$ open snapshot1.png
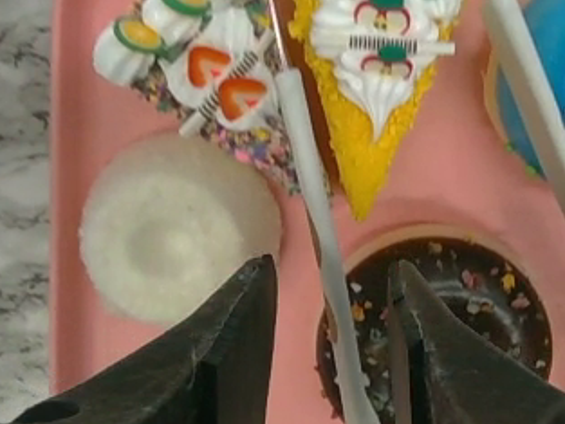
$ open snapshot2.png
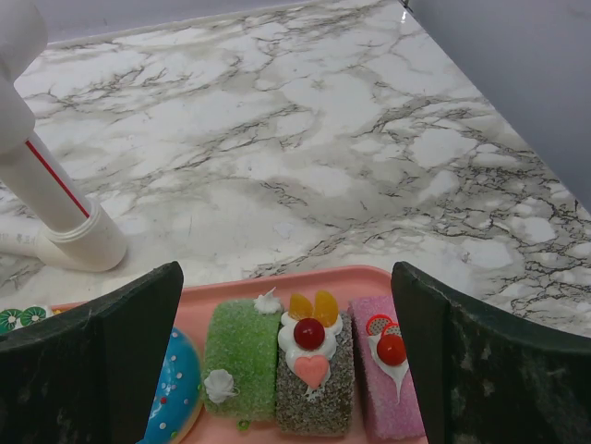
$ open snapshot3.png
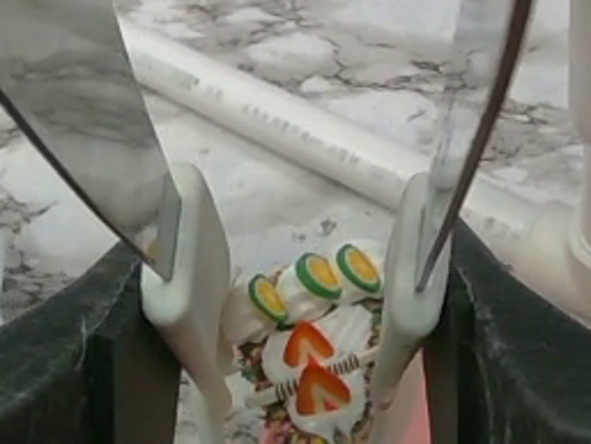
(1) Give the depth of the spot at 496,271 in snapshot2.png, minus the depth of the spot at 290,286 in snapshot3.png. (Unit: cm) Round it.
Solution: 11 cm
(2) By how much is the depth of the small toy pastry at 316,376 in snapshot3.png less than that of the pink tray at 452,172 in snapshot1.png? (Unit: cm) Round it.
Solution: 9 cm
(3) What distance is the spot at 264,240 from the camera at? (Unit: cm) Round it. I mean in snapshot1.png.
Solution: about 20 cm
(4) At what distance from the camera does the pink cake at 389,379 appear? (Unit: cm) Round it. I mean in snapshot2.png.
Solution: about 16 cm
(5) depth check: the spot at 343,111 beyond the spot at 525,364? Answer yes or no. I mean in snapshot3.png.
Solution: yes
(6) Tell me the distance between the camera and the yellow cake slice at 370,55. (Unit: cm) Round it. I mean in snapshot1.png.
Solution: about 17 cm
